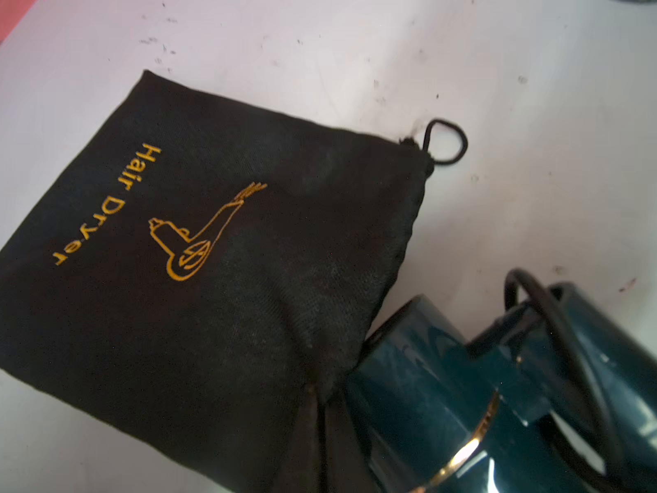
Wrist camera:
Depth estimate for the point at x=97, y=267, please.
17.8 cm
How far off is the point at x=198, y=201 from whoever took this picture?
18.8 cm
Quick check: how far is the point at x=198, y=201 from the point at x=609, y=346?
21.2 cm
